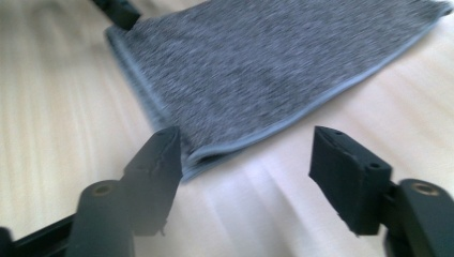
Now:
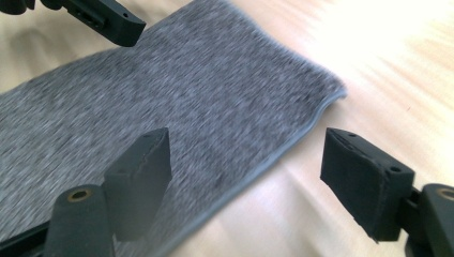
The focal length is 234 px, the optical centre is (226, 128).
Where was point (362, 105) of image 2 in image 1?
[446, 75]
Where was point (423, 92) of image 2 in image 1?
out of view
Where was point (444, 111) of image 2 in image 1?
out of view
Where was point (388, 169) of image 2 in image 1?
on the gripper
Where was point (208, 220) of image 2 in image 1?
hidden
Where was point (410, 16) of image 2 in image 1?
out of view
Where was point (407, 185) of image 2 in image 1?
on the gripper
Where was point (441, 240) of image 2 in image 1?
on the gripper
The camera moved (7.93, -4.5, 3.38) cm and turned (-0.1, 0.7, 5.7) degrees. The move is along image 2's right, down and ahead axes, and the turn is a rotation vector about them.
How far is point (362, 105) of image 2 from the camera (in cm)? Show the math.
Match in image 1: (446, 75)
Lens distortion: small
Corrected for the turn = (446, 75) rotated by (0.1, -0.7, -5.7) degrees = (435, 54)
Shift in x = 435 - 362 = 73 px
Pixels from centre = 435 - 226 = 209 px
Depth = (focal length * move right - pixels from centre * move ahead) / shift = (234 * 7.93 - 209 * 3.38) / 73 = (1855.62 - 706.42) / 73 = 1149.2 / 73 = 15.7 cm
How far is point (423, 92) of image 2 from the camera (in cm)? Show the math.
Match in image 1: out of view, so can't triangulate
Depth: about 15.9 cm
